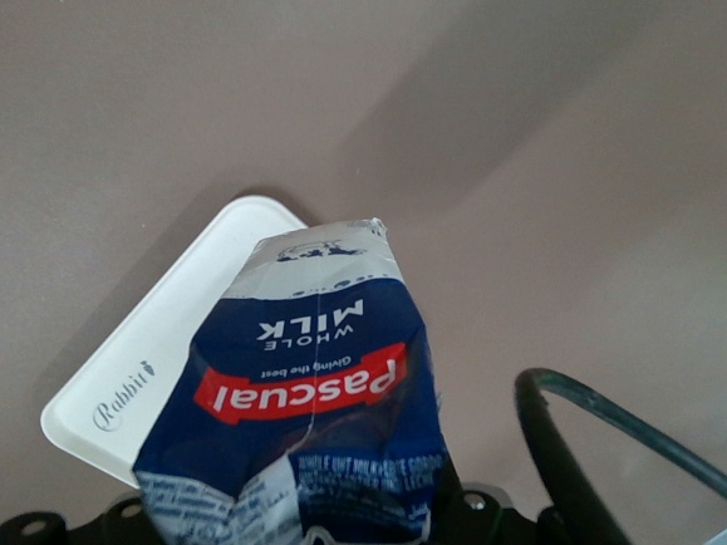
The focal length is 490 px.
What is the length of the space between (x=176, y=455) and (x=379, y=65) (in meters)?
0.316

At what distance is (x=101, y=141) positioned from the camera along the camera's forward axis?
0.345m

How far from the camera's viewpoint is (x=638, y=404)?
52.9 centimetres

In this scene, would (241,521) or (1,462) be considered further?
(1,462)

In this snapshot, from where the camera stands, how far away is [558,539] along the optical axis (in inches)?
3.87

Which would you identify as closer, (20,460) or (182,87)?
(182,87)

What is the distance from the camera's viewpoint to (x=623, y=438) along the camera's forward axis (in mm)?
546

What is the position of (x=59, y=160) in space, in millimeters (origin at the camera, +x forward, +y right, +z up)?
(346, -221, 82)

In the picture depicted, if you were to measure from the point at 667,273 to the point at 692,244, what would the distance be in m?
0.033

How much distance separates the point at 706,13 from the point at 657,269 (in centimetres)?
21.3

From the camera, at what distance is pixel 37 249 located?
369 millimetres

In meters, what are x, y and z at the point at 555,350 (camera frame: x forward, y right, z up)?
(0.482, 0.189, -0.077)

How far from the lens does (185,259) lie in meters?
0.384

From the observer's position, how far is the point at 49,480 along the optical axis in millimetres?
458

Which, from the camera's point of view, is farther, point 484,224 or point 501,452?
point 501,452

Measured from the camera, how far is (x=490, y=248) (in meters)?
0.425

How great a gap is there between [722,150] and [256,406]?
0.468m

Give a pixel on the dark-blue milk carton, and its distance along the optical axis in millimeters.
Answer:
[312,399], 120 millimeters
